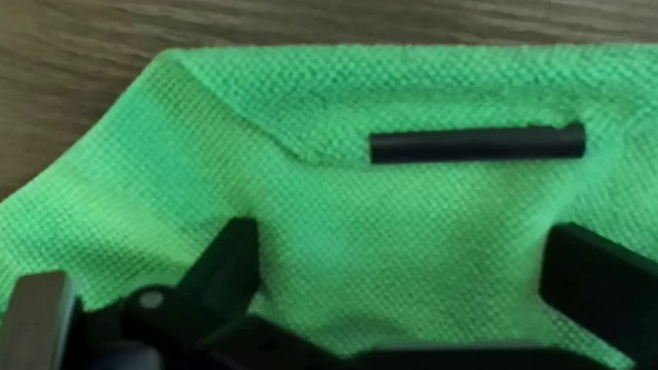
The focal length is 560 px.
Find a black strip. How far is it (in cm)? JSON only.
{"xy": [494, 142], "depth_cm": 14.3}
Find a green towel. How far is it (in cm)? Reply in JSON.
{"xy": [400, 243], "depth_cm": 15.1}
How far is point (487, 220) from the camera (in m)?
0.147
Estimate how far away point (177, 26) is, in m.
0.158
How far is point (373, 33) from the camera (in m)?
0.153
